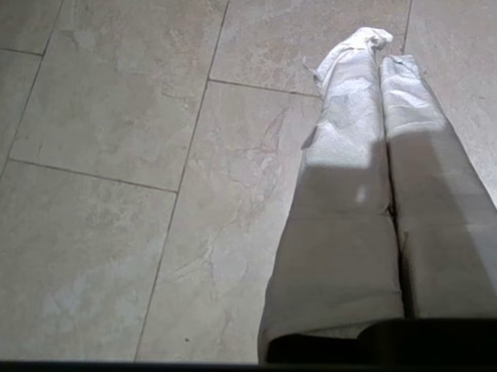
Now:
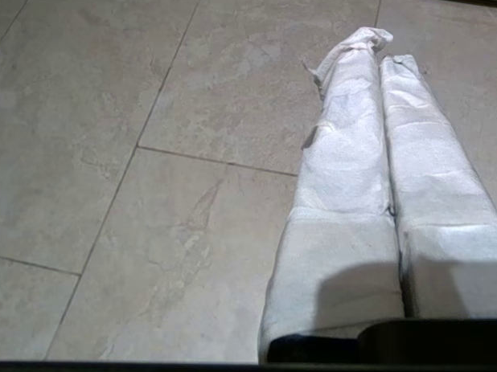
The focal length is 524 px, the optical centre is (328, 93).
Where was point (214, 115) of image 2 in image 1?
[273, 47]
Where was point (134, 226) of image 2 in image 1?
[216, 151]
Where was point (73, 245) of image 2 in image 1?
[167, 167]
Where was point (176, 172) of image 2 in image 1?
[246, 102]
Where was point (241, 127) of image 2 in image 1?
[299, 58]
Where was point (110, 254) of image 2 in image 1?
[199, 174]
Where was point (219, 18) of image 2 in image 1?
out of view
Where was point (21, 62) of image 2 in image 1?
[92, 3]
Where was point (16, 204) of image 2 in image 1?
[114, 134]
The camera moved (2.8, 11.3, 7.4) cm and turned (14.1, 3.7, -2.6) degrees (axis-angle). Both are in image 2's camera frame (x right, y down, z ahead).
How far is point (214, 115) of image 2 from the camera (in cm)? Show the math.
In image 1: (273, 47)
Lens distortion: small
Without the rotation = (273, 47) rotated by (-14.1, -3.7, 2.6) degrees = (237, 174)
Disparity in y = 174 - 115 = 59 px
Pixels from centre = 174 - 93 = 81 px
Depth = (focal length × move down - pixels from centre × move ahead) / disparity = (524 × 11.3 - 81 × 7.4) / 59 = (5921.2 - 599.4) / 59 = 5321.8 / 59 = 90.2 cm
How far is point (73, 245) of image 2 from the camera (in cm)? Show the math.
In image 1: (167, 167)
Lens distortion: small
Without the rotation = (167, 167) rotated by (-14.1, -3.7, 2.6) degrees = (110, 301)
Disparity in y = 301 - 245 = 56 px
Pixels from centre = 301 - 93 = 208 px
Depth = (focal length × move down - pixels from centre × move ahead) / disparity = (524 × 11.3 - 208 × 7.4) / 56 = (5921.2 - 1539.2) / 56 = 4382 / 56 = 78.2 cm
